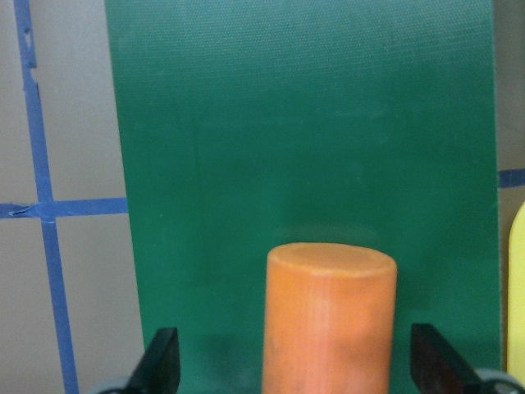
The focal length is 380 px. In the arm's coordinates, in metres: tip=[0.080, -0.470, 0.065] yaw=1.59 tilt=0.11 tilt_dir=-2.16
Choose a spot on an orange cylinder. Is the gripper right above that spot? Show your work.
Orange cylinder: at (330, 291)
Going straight down, the gripper lands at: (292, 334)
Gap right in the image ≈ 0.015 m
Gap up in the image ≈ 0.028 m
Image right, in the arm's axes = (cos(yaw), sin(yaw)) = (cos(1.59), sin(1.59)) = (-0.019, 1.000)
Image up, in the arm's axes = (-sin(yaw), cos(yaw)) = (-1.000, -0.019)
Move = gap right · image right + gap up · image up = 0.015 · (-0.019, 1.000) + 0.028 · (-1.000, -0.019) = (-0.028, 0.014) m
Goal = tip + move = (0.080, -0.470) + (-0.028, 0.014) = (0.052, -0.456) m
Length of the move = √((-0.028)² + 0.014²) = 0.031 m
Lined up (within 0.02 m)? 0.031 ≥ 0.02, so no
